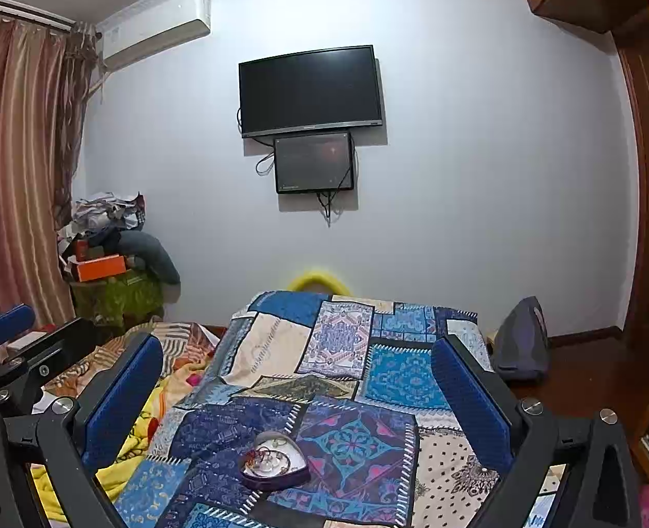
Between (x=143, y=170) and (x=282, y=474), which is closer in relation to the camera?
(x=282, y=474)

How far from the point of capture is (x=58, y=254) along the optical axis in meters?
1.463

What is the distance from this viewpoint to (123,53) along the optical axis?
148.7cm

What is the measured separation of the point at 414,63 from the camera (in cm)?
139.0

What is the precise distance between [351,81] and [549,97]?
1.164m

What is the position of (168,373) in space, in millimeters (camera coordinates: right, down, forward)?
(-554, 404, 1011)

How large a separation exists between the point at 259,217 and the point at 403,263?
81.7 centimetres

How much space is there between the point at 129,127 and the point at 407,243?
6.232 ft

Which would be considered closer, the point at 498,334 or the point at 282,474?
the point at 282,474

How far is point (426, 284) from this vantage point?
165.2 centimetres

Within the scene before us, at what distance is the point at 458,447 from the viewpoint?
1.385 ft

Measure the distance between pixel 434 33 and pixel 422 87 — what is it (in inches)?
14.09

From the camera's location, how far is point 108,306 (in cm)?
146.7

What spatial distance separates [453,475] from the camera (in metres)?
0.372

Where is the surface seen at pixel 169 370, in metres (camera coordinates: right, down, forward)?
(-0.554, 0.396, 1.017)

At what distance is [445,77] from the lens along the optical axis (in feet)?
4.539

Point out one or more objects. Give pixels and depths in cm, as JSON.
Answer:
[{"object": "dark bag", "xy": [521, 341], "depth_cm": 137.5}, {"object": "jewelry", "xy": [268, 458], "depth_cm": 41.1}]
